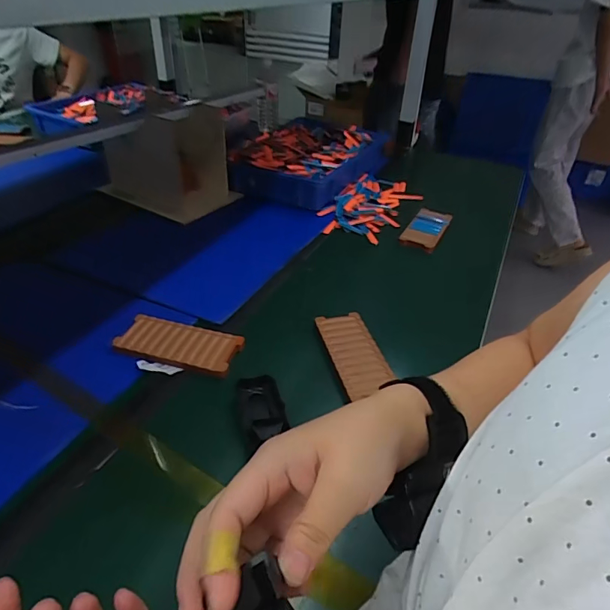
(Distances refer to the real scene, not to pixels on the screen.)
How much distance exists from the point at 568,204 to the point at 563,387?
2412mm

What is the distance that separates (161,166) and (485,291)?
1.439 m

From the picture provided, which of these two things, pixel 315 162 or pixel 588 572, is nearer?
pixel 588 572

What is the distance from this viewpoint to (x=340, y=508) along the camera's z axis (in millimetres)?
219

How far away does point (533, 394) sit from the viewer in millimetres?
210

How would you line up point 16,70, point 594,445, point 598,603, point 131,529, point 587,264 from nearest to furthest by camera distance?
1. point 598,603
2. point 594,445
3. point 131,529
4. point 16,70
5. point 587,264

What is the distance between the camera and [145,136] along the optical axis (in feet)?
3.315

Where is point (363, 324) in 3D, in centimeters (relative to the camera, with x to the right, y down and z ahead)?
(9.1, 3.0, 69.5)

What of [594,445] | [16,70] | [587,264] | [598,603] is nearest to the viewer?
[598,603]

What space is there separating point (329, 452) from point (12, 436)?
49.4 cm

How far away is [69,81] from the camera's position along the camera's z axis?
194.5 cm

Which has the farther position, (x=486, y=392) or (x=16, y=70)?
(x=16, y=70)

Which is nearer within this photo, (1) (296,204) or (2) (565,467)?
(2) (565,467)

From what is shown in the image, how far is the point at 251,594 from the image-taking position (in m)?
0.191

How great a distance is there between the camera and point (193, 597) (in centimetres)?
19.9

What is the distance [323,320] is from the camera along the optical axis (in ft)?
2.305

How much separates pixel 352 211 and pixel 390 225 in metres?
0.091

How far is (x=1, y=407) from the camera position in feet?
1.863

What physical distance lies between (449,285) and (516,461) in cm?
172.4

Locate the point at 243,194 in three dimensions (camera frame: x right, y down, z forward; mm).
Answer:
(-156, -282, 1134)

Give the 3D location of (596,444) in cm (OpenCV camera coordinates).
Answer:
(11.0, 5.2, 16.7)

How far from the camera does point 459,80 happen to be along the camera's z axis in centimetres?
249.6

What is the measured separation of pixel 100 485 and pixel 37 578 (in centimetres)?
9.6
